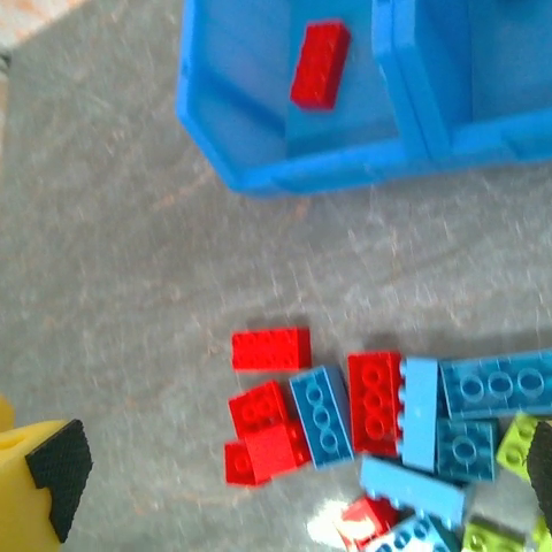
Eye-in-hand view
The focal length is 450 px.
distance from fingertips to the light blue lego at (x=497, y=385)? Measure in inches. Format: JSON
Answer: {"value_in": 8}
